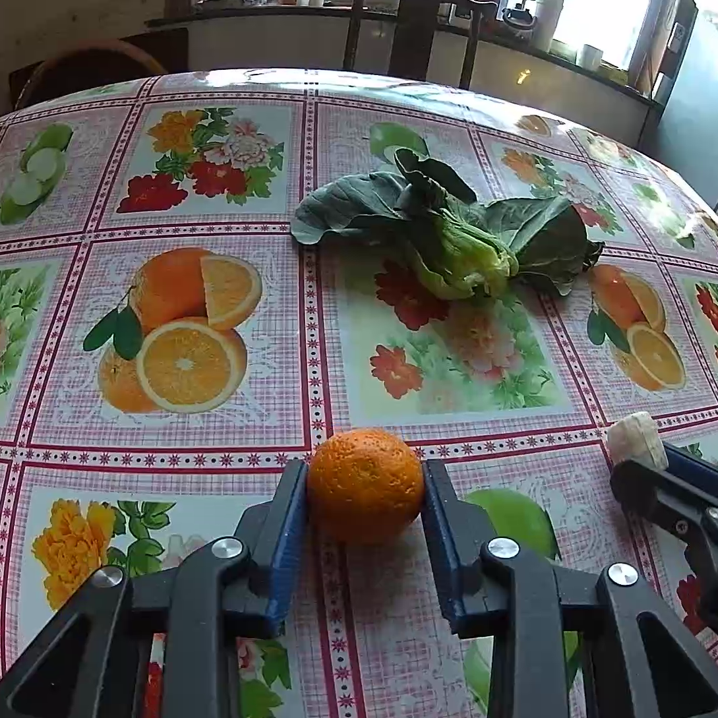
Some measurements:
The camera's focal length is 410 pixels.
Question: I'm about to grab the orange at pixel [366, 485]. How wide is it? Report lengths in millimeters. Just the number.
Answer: 32

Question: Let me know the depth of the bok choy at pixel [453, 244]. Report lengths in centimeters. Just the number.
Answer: 17.0

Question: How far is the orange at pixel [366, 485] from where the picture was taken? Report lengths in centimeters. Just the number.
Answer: 10.2

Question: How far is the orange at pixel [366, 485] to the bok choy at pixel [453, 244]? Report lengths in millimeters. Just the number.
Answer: 116

